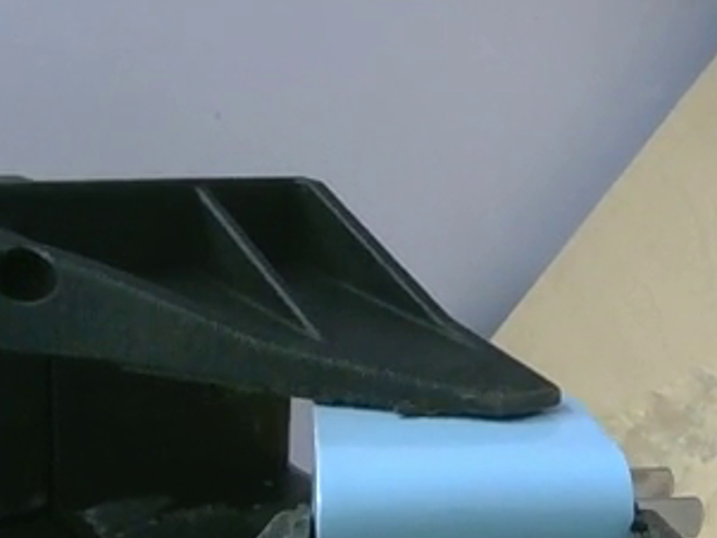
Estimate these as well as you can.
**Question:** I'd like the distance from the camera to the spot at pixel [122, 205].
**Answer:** 18.1 centimeters

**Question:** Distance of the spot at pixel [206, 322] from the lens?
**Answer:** 15.3 centimeters

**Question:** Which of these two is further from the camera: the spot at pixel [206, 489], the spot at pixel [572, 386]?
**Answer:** The spot at pixel [572, 386]

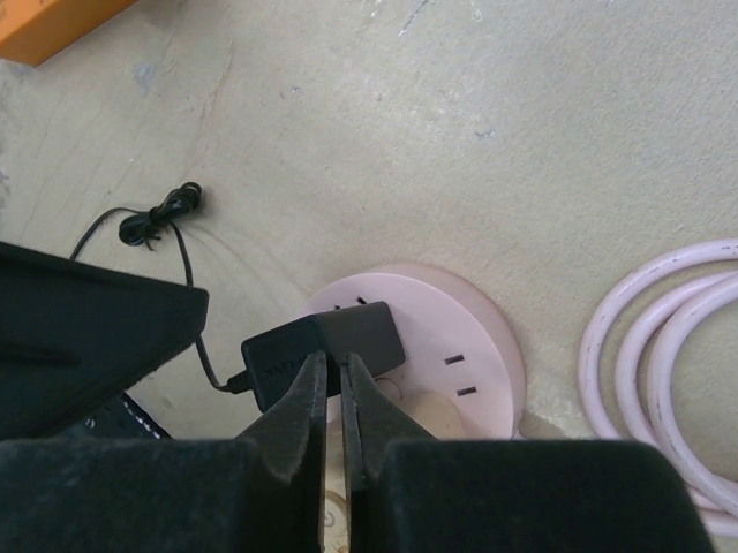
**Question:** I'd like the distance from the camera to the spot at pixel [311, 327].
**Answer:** 15.3 centimeters

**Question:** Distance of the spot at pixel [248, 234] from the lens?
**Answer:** 25.2 centimeters

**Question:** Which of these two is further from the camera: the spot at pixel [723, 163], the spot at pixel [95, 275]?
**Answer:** The spot at pixel [723, 163]

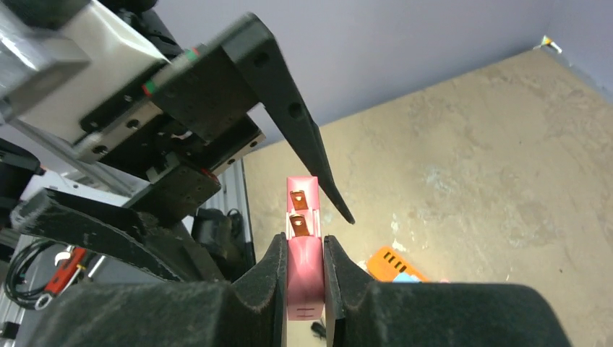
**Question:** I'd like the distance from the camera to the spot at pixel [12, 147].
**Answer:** 36.5 centimeters

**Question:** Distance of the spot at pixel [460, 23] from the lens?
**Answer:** 63.1 centimeters

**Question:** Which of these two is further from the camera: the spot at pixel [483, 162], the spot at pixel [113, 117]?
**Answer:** The spot at pixel [483, 162]

